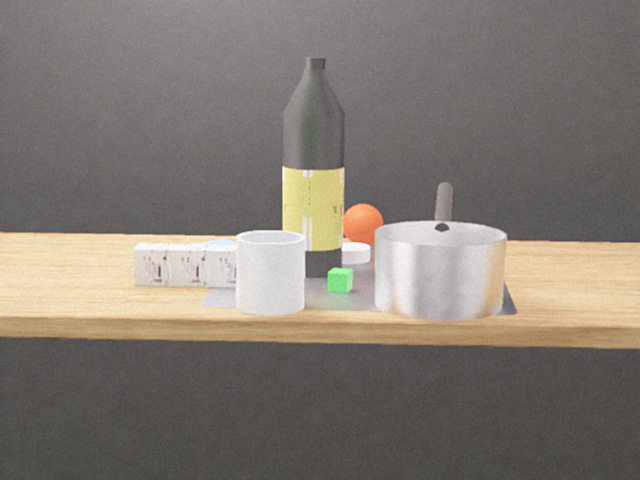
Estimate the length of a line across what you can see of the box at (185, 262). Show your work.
Physical span ≈ 5.8 cm
Endpoints: (185, 244), (185, 286)
Span in pixels = 286 - 244 = 42 px
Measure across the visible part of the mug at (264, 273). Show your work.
Physical span ≈ 8.3 cm
Endpoints: (237, 273), (303, 273)
Span in pixels = 303 - 237 = 66 px
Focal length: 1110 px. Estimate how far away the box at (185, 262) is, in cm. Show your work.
Depth = focal length * physical span / span in pixels = 1110 * 5.8 / 42 = 153.3 cm
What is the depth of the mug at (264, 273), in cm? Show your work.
Depth = focal length * physical span / span in pixels = 1110 * 8.3 / 66 = 139.6 cm
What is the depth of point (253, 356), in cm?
220.9
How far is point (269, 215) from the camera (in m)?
2.15
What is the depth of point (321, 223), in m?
1.58
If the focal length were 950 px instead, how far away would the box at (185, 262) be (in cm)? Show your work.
Depth = focal length * physical span / span in pixels = 950 * 5.8 / 42 = 131.2 cm
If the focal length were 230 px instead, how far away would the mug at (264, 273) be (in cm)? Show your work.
Depth = focal length * physical span / span in pixels = 230 * 8.3 / 66 = 28.9 cm
